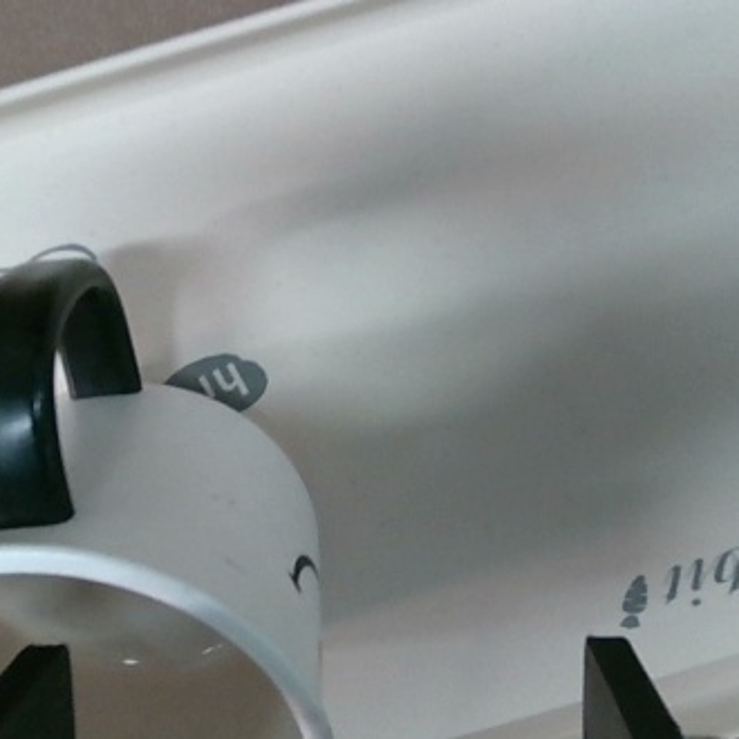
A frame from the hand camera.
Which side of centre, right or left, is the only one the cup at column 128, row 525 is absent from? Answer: Right
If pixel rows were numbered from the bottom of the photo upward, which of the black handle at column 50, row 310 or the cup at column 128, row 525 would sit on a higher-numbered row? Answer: The black handle
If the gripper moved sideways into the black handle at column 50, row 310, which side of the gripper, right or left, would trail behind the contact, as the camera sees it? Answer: Right
